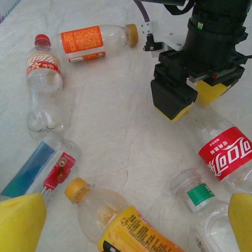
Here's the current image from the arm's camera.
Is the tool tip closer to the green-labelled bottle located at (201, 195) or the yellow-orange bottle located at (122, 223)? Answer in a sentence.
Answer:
Closest is the yellow-orange bottle.
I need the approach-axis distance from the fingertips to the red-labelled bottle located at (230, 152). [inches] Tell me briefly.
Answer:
5.7 inches in the pointing direction.
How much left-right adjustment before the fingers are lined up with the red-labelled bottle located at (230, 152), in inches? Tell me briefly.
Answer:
Something like 4.6 inches right.
